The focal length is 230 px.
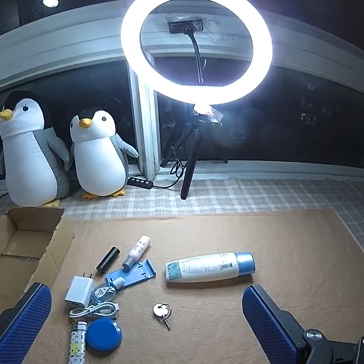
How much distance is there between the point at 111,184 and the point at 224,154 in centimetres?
32.8

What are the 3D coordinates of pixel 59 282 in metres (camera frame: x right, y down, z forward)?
(-0.205, 0.166, 0.316)

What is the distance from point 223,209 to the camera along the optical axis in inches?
19.78

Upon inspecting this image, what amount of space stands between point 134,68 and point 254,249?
408mm

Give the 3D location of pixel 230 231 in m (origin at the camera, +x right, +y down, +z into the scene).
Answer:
(0.097, 0.094, 0.438)

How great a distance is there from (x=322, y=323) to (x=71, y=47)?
0.700 m

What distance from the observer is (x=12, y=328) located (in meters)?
0.053

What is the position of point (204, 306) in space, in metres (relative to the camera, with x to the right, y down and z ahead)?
(0.038, 0.180, 0.300)

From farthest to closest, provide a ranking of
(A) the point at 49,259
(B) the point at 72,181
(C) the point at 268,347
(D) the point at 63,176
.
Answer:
(B) the point at 72,181 > (D) the point at 63,176 > (A) the point at 49,259 > (C) the point at 268,347

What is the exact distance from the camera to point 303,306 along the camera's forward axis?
0.291m

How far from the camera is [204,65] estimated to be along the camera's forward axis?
471mm

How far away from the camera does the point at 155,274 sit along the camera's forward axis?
0.341 meters

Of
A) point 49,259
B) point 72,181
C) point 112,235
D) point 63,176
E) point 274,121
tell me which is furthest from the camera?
point 274,121

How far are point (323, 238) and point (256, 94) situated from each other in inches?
15.38

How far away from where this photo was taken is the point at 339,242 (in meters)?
0.410

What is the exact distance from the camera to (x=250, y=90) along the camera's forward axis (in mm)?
396

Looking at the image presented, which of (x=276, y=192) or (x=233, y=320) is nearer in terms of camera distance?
(x=233, y=320)

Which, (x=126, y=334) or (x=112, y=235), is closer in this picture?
(x=126, y=334)

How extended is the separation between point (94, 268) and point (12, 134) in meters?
0.357

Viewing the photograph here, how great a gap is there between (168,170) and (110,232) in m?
0.253

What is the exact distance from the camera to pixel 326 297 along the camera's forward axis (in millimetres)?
301

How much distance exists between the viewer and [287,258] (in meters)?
0.379
